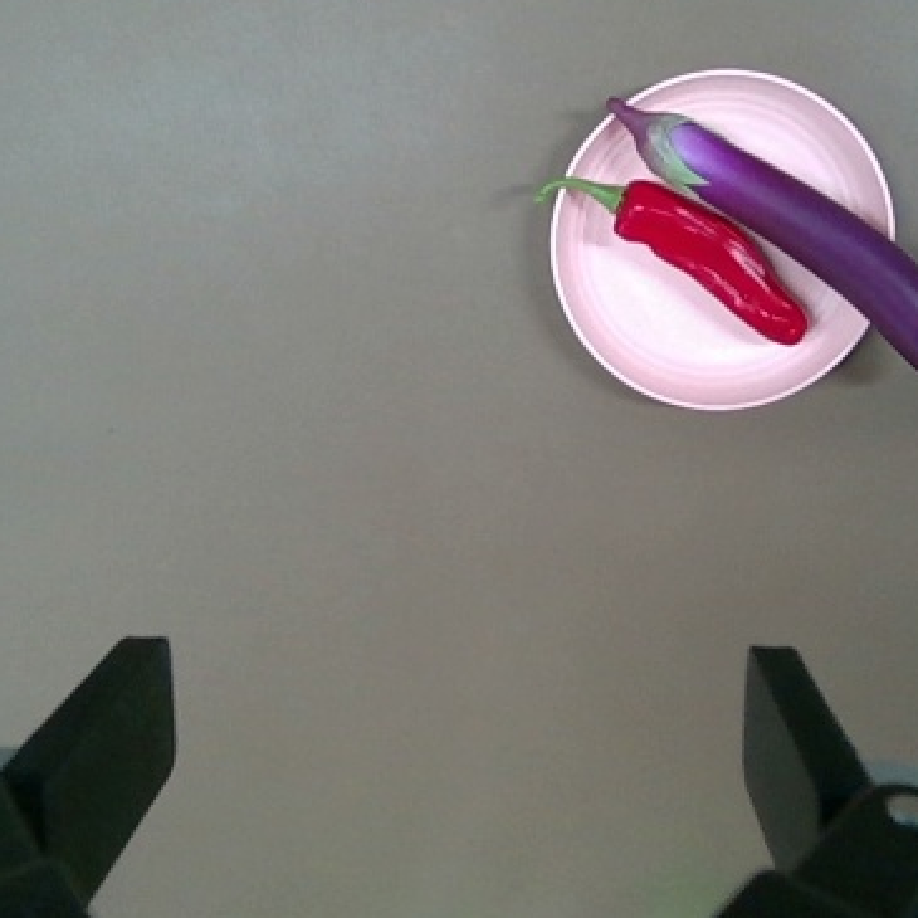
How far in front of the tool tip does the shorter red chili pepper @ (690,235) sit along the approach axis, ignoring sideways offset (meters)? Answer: 0.401
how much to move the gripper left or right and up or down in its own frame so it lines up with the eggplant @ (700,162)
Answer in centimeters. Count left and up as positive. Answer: [-10.8, 12.4]
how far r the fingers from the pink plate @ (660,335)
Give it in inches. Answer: 17.5
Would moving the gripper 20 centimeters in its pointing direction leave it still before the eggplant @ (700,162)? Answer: Yes.
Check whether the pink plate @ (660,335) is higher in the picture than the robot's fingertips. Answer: Yes.
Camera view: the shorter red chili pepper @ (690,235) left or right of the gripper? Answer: right
